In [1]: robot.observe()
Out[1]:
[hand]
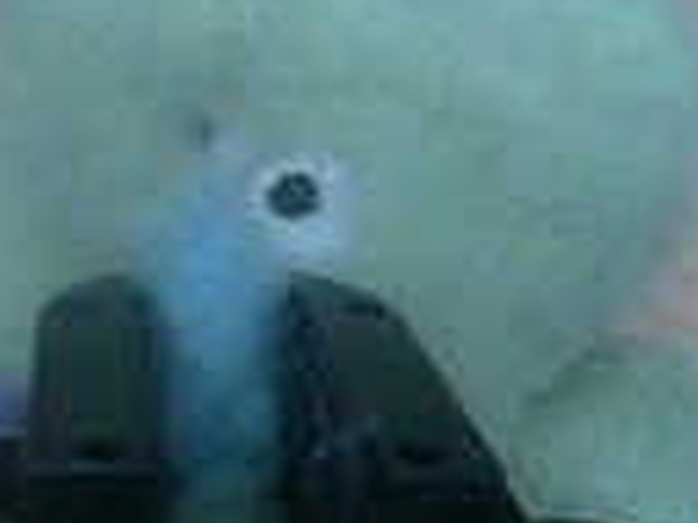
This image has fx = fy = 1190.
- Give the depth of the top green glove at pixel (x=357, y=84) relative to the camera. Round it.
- 9 centimetres
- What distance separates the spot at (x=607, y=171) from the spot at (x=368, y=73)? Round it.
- 2 centimetres
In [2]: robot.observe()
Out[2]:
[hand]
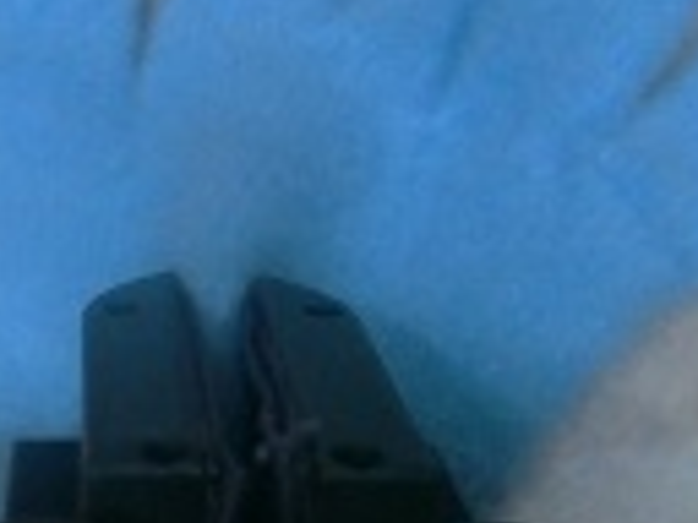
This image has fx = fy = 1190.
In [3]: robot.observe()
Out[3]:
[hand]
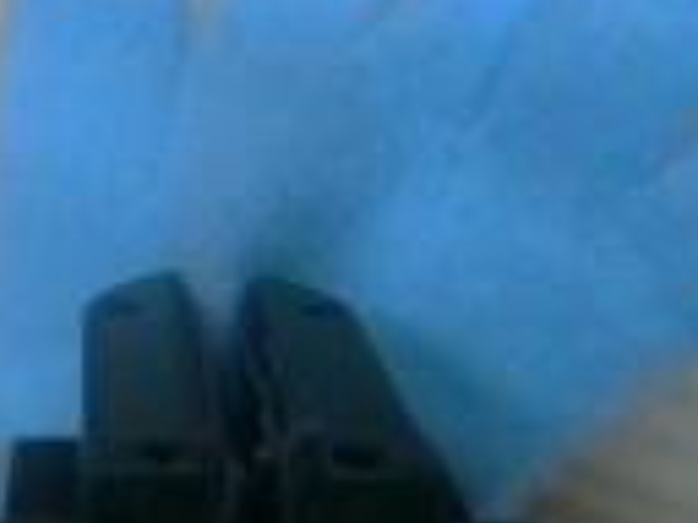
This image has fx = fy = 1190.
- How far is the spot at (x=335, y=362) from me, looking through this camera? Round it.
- 9 centimetres
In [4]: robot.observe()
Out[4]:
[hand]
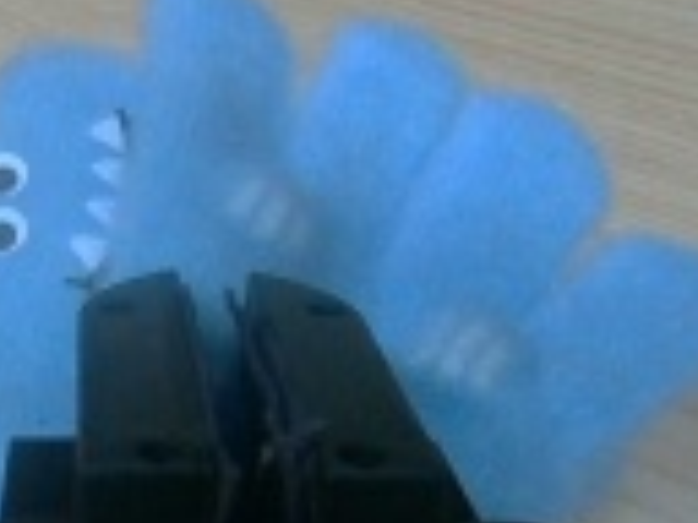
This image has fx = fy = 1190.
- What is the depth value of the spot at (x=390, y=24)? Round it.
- 25 centimetres
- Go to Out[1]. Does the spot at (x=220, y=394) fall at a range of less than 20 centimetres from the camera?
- yes
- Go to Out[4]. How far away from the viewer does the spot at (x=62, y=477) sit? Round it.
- 9 centimetres
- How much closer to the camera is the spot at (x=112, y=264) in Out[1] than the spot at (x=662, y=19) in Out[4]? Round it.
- 17 centimetres
